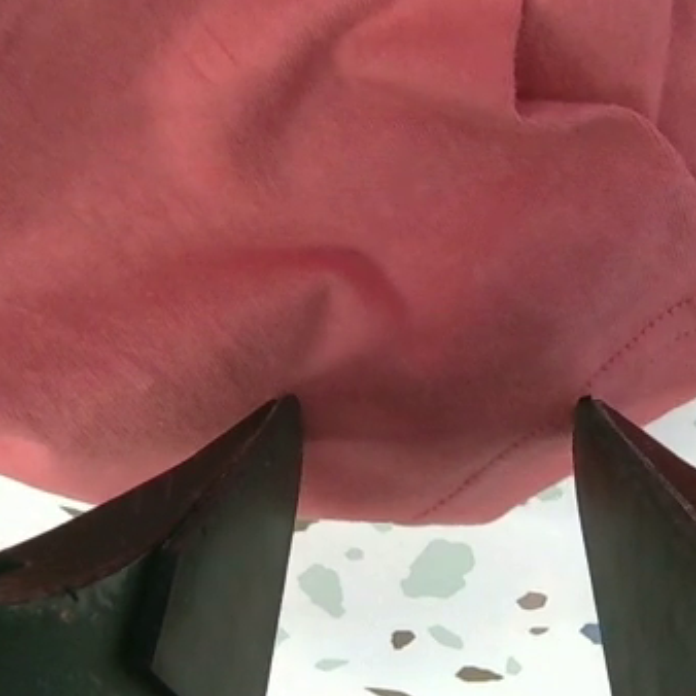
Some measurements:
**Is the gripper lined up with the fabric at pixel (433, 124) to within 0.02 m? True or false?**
False.

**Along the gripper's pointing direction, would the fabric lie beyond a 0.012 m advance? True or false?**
True.

